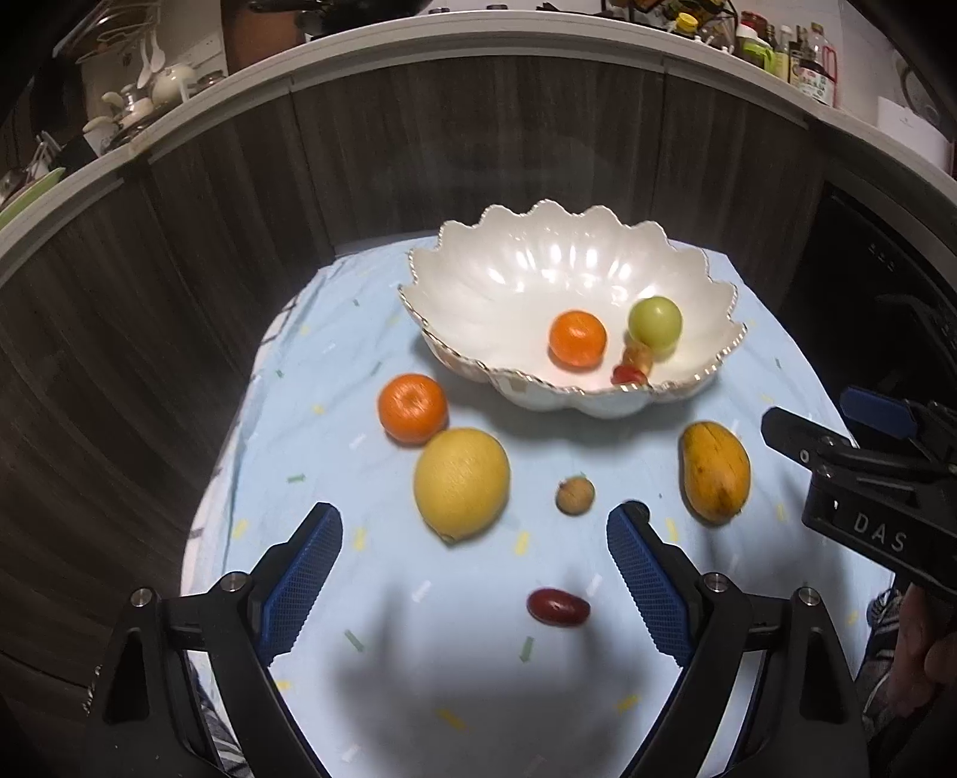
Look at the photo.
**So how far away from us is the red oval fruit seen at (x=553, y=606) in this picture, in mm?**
Around 166 millimetres

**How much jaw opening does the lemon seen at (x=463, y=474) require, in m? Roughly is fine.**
Around 0.05 metres

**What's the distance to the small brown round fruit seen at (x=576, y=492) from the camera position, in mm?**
Around 206 millimetres

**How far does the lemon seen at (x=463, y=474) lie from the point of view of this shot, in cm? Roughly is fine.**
Around 19 centimetres

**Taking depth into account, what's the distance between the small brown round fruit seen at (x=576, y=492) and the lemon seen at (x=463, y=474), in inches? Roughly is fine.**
Around 3 inches

